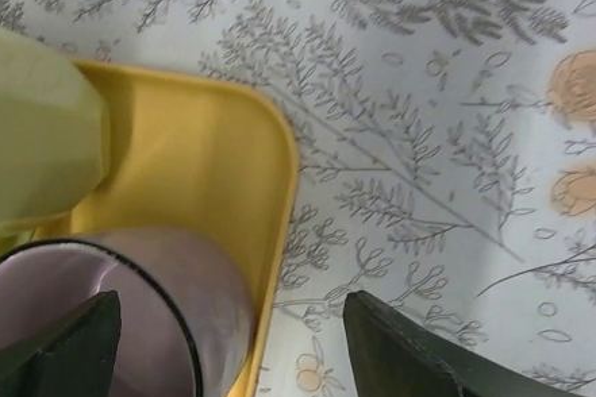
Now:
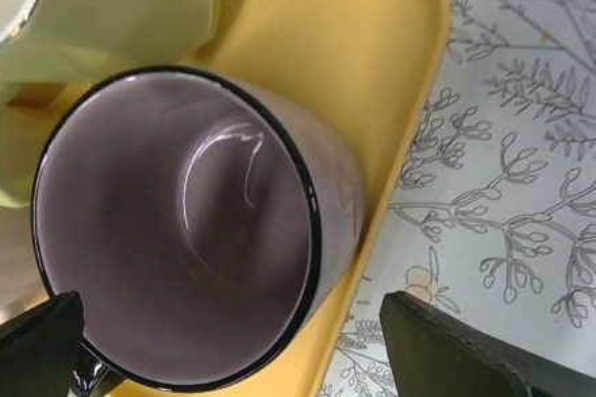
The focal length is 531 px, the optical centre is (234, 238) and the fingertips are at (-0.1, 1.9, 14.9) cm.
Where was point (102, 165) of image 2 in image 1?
[10, 316]
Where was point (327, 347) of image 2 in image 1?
out of view
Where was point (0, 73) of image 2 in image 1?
out of view
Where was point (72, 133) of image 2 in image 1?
out of view
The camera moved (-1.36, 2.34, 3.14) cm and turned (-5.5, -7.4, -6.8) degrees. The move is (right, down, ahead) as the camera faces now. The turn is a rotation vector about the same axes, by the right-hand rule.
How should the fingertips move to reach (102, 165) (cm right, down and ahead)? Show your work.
Same point in image 1: (10, 316)
Lens distortion: small
Corrected for the turn = (10, 316) rotated by (5.5, 7.4, 6.8) degrees = (84, 241)
Parallax in y = 241 - 165 = 76 px
Pixels from centre = 241 - 238 = 3 px
Depth = (focal length * move down - pixels from centre * move ahead) / parallax = (531 * 2.34 - 3 * 3.14) / 76 = (1242.54 - 9.42) / 76 = 1233.12 / 76 = 16.2 cm
Right of the camera = (x - centre x) * depth / focal length = (102 - 234) * 16.2 / 531 = -4.0 cm
Down from the camera = (y - centre y) * depth / focal length = (165 - 238) * 16.2 / 531 = -2.2 cm
Offset = (right, down, depth) - fingertips = (-4.0, -2.2, 16.2) - (-0.1, 1.9, 14.9) = (-3.9, -4.1, 1.3) cm
If I closed now, would that point be between the fingertips? no
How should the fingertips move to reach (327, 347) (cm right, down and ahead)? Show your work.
Same point in image 1: out of view, so can't triangulate
Depth by eye: about 20.8 cm
Right of the camera = (x - centre x) * depth / focal length = (327 - 234) * 20.8 / 531 = 3.6 cm
Down from the camera = (y - centre y) * depth / focal length = (347 - 238) * 20.8 / 531 = 4.3 cm
Offset = (right, down, depth) - fingertips = (3.6, 4.3, 20.8) - (-0.1, 1.9, 14.9) = (3.7, 2.4, 5.9) cm
If I closed now, would that point be between the fingertips? no
